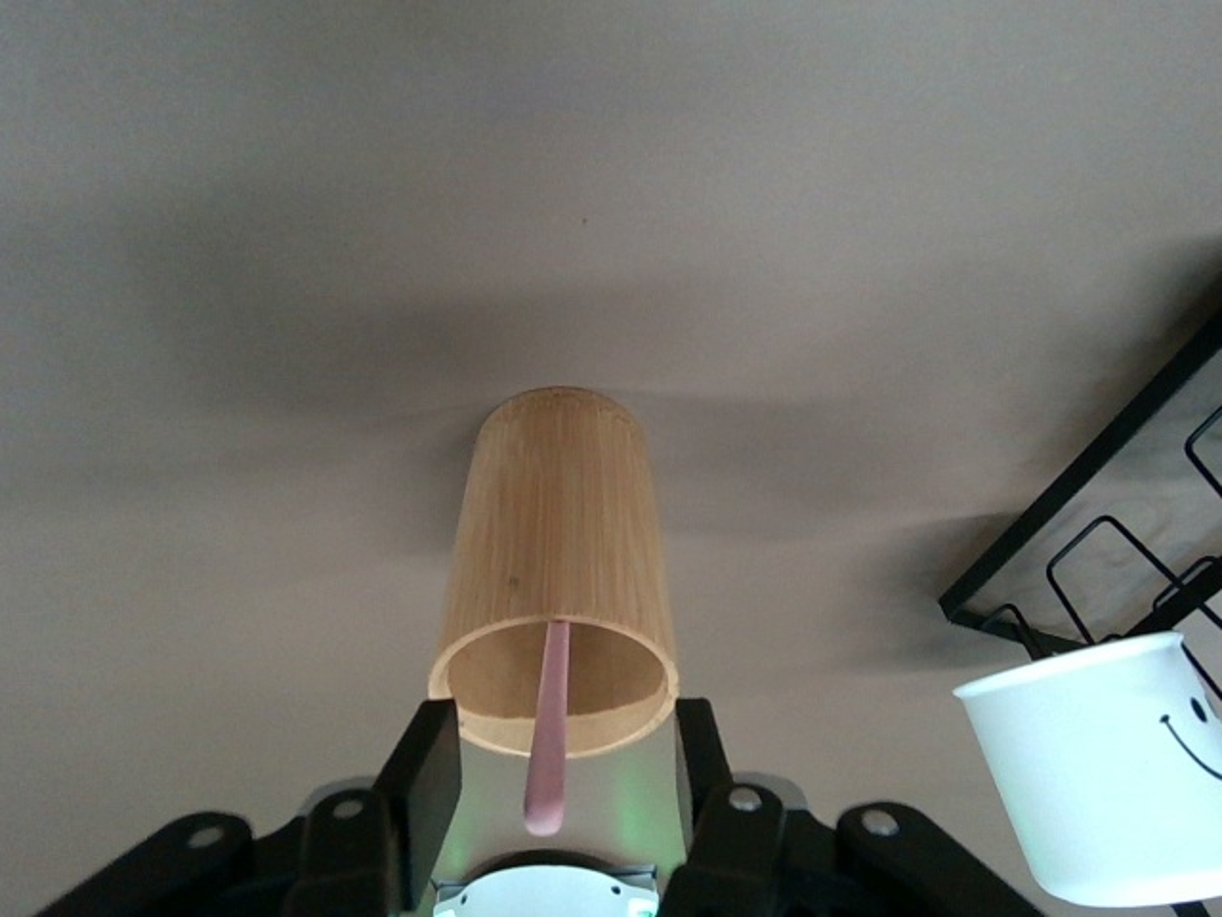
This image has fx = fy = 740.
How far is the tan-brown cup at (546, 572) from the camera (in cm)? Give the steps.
Physical span ≈ 7.4 cm
Opposite edges: (451, 572), (663, 572)
Apparent span = 663 − 451 = 212 px
Depth = focal length × physical span ÷ apparent span = 740 × 7.4 ÷ 212 = 25.8 cm
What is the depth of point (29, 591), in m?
0.39
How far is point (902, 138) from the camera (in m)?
0.26
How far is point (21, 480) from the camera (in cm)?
33.9
